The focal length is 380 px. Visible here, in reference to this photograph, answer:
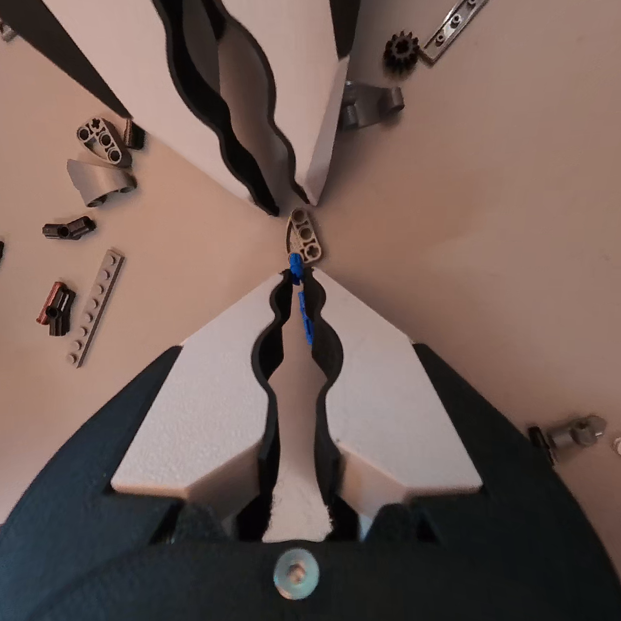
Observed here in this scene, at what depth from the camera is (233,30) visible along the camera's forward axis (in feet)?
0.526

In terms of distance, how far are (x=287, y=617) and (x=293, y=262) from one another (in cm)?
12.3

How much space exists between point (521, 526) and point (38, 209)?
0.746 feet

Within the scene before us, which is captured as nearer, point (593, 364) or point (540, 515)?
point (540, 515)

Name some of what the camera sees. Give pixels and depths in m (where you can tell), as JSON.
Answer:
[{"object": "shiny metal screw", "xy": [296, 571], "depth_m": 0.051}, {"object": "smooth pale table", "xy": [531, 252], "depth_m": 0.154}, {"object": "grey curved beam", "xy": [305, 235], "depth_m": 0.166}, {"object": "blue pin", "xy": [295, 263]}]

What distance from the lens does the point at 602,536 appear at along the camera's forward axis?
16.4cm

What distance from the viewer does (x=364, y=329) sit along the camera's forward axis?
0.332 ft

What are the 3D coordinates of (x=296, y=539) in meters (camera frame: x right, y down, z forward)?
(-0.007, 0.114, 0.187)

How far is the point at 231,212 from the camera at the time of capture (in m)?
0.171

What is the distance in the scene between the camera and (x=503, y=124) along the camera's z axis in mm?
150

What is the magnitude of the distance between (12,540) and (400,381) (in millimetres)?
74

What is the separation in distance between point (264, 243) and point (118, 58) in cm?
8.6

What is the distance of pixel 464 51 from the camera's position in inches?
5.85

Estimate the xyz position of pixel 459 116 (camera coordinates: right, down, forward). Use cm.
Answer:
(5.9, -7.7, 15.2)

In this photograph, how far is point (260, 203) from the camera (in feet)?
0.474

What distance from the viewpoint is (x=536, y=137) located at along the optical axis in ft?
0.488
